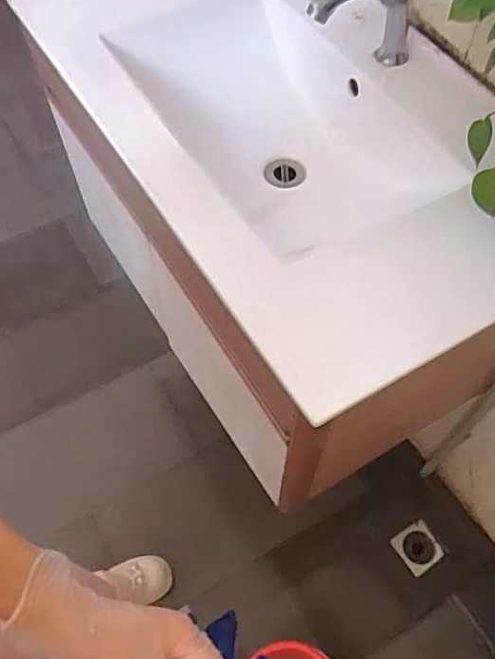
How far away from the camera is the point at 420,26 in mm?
806

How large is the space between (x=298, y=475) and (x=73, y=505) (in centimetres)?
82.1

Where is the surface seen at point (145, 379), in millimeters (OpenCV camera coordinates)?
(-281, 147, 1493)

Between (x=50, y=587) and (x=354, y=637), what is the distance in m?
1.02

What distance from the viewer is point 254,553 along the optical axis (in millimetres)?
1247

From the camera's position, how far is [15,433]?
1.47m

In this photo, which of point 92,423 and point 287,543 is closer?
point 287,543

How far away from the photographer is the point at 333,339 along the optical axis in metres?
0.69

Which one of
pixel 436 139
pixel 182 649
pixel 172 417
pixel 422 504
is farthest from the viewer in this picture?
pixel 172 417

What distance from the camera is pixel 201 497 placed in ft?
4.36

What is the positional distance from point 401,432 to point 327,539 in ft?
1.76

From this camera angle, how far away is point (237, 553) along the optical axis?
4.117 feet

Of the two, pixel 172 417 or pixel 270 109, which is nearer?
pixel 270 109

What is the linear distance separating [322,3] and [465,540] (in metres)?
1.10

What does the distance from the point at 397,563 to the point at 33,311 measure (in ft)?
5.22

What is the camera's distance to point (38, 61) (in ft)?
3.02

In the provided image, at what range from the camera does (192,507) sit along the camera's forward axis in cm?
132.5

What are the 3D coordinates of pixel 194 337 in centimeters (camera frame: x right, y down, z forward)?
(-11.0, 2.2, 114.5)

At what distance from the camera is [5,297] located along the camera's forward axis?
211.4 cm

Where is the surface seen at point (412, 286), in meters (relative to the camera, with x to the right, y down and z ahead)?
(0.203, -0.049, 0.667)

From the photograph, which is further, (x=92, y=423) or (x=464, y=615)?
(x=92, y=423)

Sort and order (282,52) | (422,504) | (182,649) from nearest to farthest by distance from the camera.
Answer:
(182,649), (282,52), (422,504)

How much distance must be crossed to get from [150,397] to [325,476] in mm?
785
